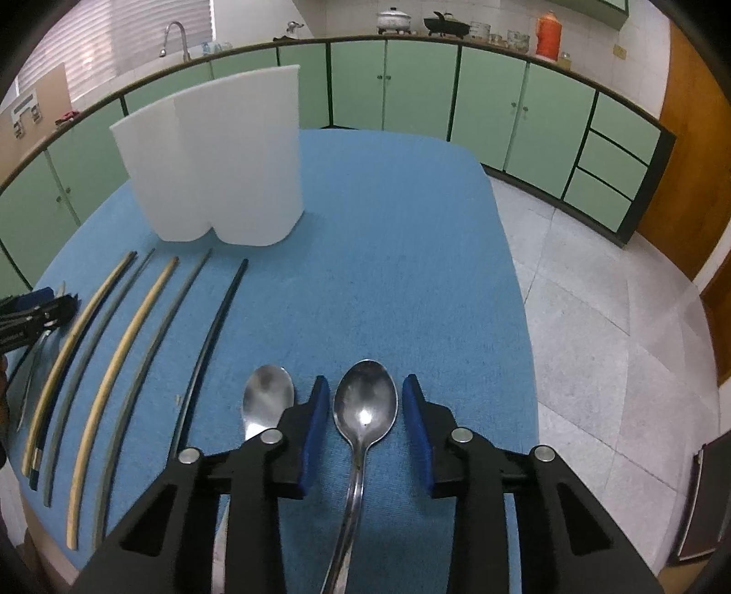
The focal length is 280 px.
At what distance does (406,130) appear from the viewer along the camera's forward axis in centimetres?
151.1

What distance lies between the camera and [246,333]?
5.77 inches

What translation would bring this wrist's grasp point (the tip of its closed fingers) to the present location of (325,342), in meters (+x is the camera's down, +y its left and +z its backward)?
(-0.021, 0.022, -0.014)

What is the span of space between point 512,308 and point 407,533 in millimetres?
138

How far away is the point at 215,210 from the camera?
16.7 centimetres

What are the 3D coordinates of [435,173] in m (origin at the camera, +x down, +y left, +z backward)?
(-0.147, -0.074, -0.267)

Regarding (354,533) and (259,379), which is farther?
(259,379)

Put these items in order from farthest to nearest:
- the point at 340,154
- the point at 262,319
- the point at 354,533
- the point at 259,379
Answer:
1. the point at 340,154
2. the point at 262,319
3. the point at 259,379
4. the point at 354,533

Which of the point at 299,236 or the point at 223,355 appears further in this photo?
the point at 299,236

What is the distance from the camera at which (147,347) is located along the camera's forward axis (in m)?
0.137

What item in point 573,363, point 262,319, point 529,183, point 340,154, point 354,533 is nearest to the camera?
point 354,533

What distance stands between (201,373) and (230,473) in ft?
0.277

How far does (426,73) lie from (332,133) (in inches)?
54.58

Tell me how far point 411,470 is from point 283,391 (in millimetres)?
67

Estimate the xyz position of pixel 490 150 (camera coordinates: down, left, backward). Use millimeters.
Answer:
(-901, -698, -1269)

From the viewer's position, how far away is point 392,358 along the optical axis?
13.9 cm

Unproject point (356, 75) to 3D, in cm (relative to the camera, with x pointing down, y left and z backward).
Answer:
(-156.8, 6.6, -137.3)

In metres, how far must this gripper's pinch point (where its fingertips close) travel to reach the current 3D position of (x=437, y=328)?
0.050

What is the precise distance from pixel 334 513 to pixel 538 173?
1657 mm

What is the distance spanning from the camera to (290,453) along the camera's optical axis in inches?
2.88

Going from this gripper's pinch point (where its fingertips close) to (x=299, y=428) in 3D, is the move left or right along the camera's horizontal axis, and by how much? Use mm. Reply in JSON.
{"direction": "left", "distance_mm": 23}

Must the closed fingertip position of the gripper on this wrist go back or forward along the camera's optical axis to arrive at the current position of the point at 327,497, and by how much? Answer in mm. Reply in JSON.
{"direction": "back", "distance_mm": 31}

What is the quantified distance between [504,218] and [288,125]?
4.046 feet

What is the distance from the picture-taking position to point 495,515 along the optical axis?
0.153 ft

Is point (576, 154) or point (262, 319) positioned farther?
point (576, 154)

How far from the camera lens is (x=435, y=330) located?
0.488ft

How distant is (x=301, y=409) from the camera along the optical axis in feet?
0.314
